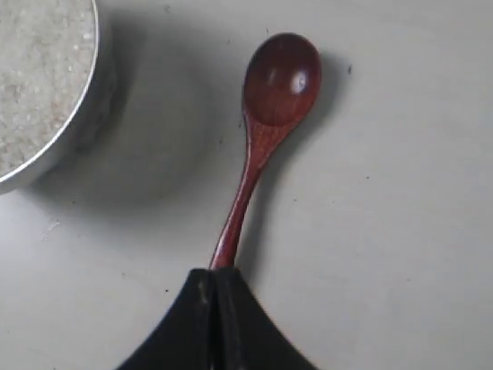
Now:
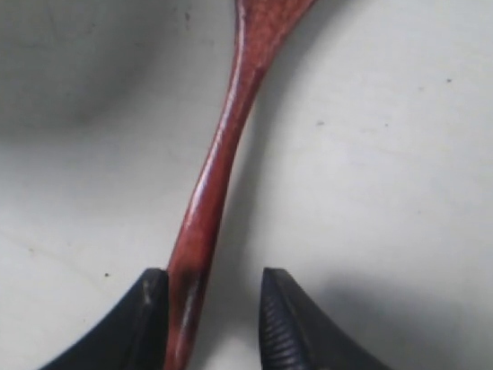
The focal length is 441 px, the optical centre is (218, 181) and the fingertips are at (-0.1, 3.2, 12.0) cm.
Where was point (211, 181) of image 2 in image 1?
[230, 230]
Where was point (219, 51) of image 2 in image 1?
[237, 160]
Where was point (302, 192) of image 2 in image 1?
[284, 242]
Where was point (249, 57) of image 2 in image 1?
[253, 162]
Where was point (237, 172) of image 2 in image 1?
[246, 229]
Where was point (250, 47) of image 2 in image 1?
[253, 157]
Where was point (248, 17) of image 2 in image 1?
[252, 143]
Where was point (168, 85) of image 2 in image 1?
[209, 178]
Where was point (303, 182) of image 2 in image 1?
[285, 236]
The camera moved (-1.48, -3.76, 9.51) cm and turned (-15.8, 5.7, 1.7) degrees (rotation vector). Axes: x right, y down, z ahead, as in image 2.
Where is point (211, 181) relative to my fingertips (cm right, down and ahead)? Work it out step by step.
Match in image 1: (230, 230)
Lens distortion: small
Corrected for the turn = (230, 230) rotated by (15.8, -5.7, -1.7) degrees = (185, 108)
Shift in y = 108 - 181 = -73 px
Pixels from centre = 108 - 181 = -73 px
Depth = (focal length × move down - pixels from centre × move ahead) / shift = (441 × (-3.76) - (-73) × 9.51) / (-73) = (-1658.16 - (-694.23)) / (-73) = -963.93 / (-73) = 13.2 cm
Right of the camera = (x - centre x) × depth / focal length = (211 - 218) × 13.2 / 441 = -0.2 cm
Down from the camera = (y - centre y) × depth / focal length = (181 - 181) × 13.2 / 441 = 0.0 cm
Offset = (right, down, depth) - fingertips = (-0.2, 0.0, 13.2) - (-0.1, 3.2, 12.0) = (-0.1, -3.2, 1.2) cm
Between the fingers? no
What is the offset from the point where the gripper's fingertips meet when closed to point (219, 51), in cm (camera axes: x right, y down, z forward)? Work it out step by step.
Match in image 1: (237, 160)
Lens distortion: small
Corrected for the turn = (237, 160) rotated by (15.8, -5.7, -1.7) degrees = (190, 33)
Shift in x = 190 - 219 = -29 px
Pixels from centre = 190 - 218 = -28 px
Depth = (focal length × move right - pixels from centre × move ahead) / shift = (441 × (-1.48) - (-28) × 9.51) / (-29) = (-652.68 - (-266.28)) / (-29) = -386.4 / (-29) = 13.3 cm
Right of the camera = (x - centre x) × depth / focal length = (219 - 218) × 13.3 / 441 = 0.0 cm
Down from the camera = (y - centre y) × depth / focal length = (51 - 181) × 13.3 / 441 = -3.9 cm
Offset = (right, down, depth) - fingertips = (0.0, -3.9, 13.3) - (-0.1, 3.2, 12.0) = (0.1, -7.1, 1.3) cm
Between the fingers? no
